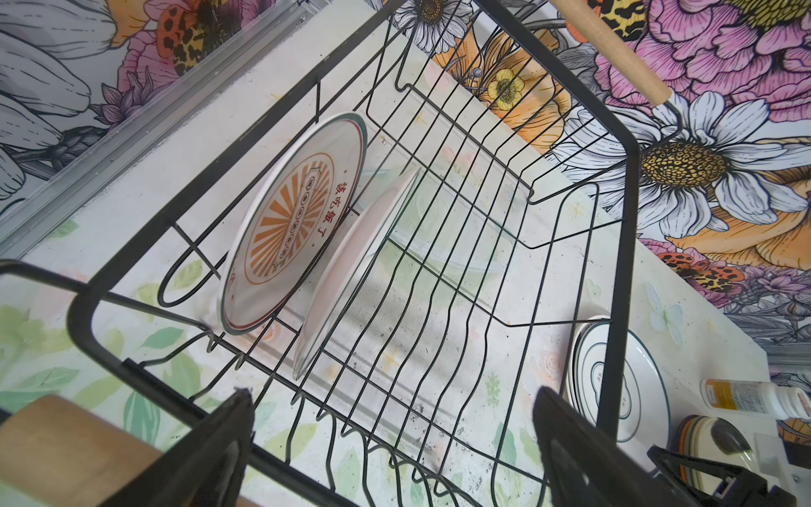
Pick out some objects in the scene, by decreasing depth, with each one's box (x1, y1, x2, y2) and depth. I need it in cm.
white plate: [575, 323, 670, 472]; 43.1 cm
white plate: [218, 112, 367, 335]; 22.4 cm

